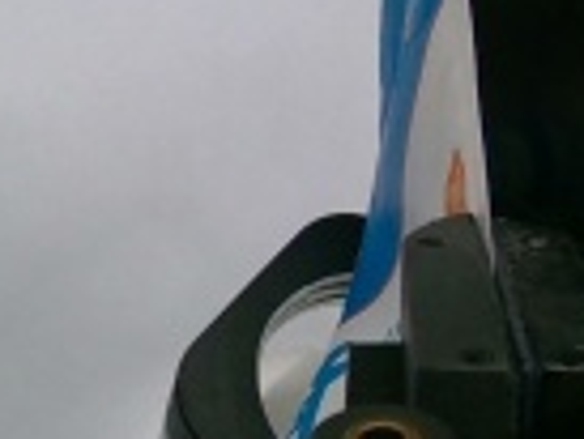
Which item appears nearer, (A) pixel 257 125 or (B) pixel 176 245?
(B) pixel 176 245

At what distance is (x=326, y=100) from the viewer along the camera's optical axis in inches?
14.19

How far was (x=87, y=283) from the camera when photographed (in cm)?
28.3

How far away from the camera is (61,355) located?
266 millimetres

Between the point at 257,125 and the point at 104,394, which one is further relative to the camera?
the point at 257,125

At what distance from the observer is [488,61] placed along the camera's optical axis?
0.647ft

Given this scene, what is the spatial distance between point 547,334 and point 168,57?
28.8 centimetres

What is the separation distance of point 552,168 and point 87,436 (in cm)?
14.2

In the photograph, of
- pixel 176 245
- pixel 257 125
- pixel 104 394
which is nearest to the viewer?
pixel 104 394

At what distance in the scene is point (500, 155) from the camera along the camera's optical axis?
206 mm

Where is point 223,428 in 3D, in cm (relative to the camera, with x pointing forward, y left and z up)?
(17.2, 1.2, -3.9)

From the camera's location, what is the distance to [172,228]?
0.997 feet

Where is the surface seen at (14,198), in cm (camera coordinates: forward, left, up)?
(29.7, 8.5, 0.6)

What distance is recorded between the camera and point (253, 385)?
17.9 centimetres

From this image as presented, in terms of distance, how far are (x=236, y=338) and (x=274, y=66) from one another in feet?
0.656

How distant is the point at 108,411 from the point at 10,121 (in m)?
0.111

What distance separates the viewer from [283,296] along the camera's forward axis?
0.194 metres
